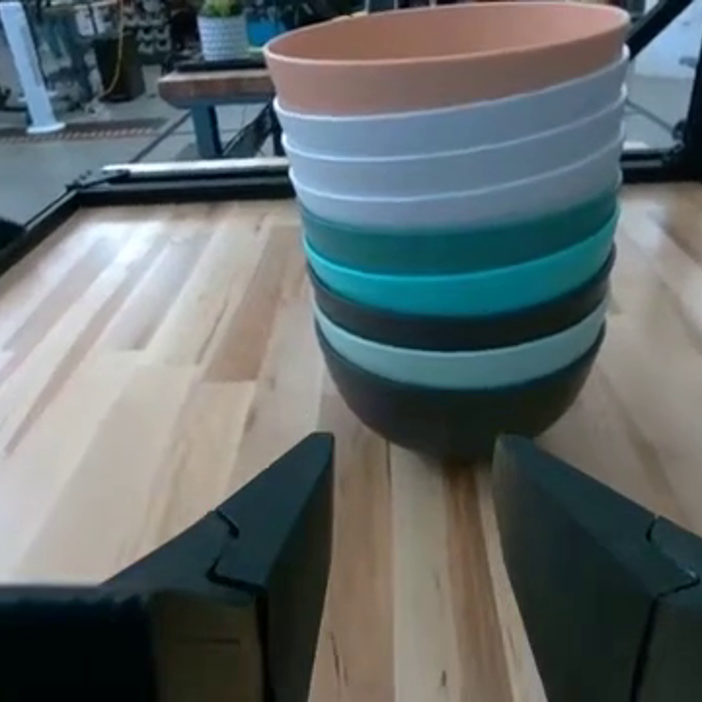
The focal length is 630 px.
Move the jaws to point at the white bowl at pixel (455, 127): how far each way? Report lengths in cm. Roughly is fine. 2cm right, then 6cm up
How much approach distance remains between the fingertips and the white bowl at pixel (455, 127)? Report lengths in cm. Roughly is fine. 14cm
